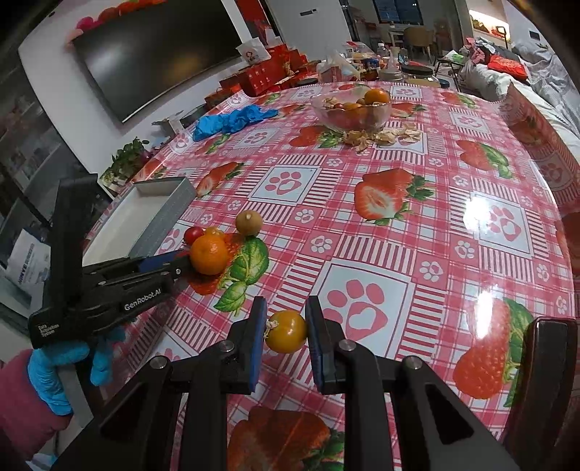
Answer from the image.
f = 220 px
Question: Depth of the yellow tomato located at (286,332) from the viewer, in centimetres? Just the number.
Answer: 9.9

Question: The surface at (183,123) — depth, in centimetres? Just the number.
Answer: 169.8

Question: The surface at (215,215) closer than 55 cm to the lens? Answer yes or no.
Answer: Yes

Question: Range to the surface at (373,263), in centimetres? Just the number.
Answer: 16.6

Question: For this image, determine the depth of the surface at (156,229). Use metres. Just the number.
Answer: 0.270

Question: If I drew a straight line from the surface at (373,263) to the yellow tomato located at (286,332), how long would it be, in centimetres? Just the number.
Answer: 10.1

